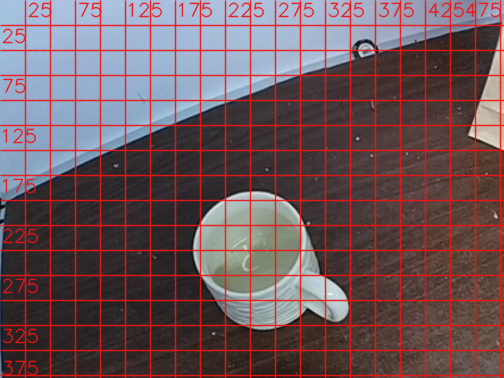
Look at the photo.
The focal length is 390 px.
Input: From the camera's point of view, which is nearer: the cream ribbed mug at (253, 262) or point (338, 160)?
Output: the cream ribbed mug at (253, 262)
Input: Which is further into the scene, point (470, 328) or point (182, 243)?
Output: point (182, 243)
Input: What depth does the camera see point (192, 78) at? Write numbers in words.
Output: five hundred ten millimetres
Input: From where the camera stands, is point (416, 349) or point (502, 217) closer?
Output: point (416, 349)
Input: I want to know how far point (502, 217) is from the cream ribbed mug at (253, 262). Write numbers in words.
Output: two hundred sixty-three millimetres
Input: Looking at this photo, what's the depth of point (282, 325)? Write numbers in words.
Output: three hundred twenty-eight millimetres
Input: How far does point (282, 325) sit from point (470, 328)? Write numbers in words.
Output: one hundred seventy-four millimetres
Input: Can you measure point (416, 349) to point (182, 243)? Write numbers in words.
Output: two hundred fifty-eight millimetres
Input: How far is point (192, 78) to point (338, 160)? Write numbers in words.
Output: two hundred thirty millimetres
